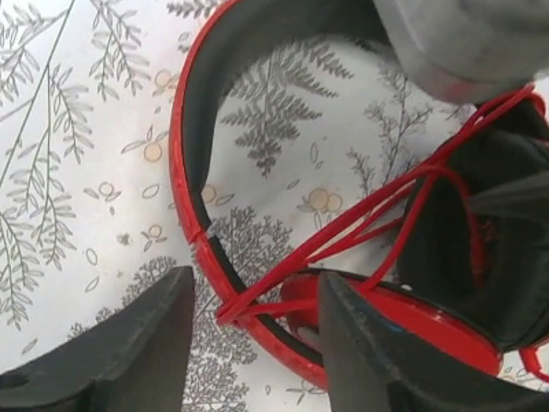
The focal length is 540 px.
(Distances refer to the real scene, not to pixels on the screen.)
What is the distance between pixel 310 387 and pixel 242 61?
0.15 m

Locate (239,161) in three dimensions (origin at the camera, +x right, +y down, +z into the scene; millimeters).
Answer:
(-16, -21, 250)

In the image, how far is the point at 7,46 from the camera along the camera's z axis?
23.2 cm

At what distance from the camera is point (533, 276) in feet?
0.61

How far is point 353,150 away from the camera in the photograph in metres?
0.26

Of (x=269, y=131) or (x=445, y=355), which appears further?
(x=269, y=131)

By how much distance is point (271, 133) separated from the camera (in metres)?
0.25

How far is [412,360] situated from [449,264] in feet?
0.51

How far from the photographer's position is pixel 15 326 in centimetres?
22.9

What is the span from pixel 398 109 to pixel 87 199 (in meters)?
0.15

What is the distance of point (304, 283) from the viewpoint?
0.633 feet

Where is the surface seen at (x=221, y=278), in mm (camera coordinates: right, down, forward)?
(-19, 25, 190)

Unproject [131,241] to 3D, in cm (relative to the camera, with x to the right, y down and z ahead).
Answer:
(-6.4, 1.6, 23.9)

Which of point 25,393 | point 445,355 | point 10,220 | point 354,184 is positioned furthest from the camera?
point 354,184

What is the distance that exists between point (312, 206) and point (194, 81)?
0.09 meters

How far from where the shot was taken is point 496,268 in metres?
0.20

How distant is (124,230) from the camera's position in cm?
23.9

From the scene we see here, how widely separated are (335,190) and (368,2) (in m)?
0.09

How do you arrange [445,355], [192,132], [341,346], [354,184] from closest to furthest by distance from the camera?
[445,355], [341,346], [192,132], [354,184]

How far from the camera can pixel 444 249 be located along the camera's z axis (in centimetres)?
22.7

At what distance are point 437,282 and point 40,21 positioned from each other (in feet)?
0.67

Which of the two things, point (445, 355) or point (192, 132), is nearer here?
point (445, 355)

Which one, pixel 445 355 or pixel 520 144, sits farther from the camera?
pixel 520 144
